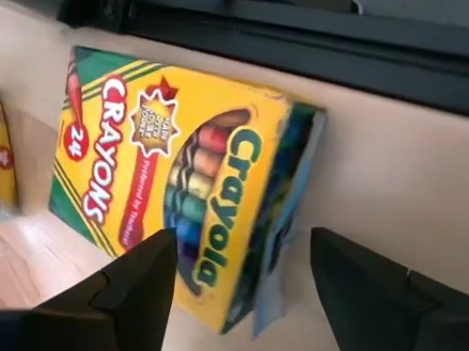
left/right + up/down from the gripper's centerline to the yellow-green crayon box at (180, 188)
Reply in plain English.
Needs 2.1 centimeters to the left and 1.8 centimeters up to point at the yellow-green crayon box at (180, 188).

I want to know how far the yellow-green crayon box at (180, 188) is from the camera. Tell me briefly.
It's roughly 10.6 centimeters from the lens.

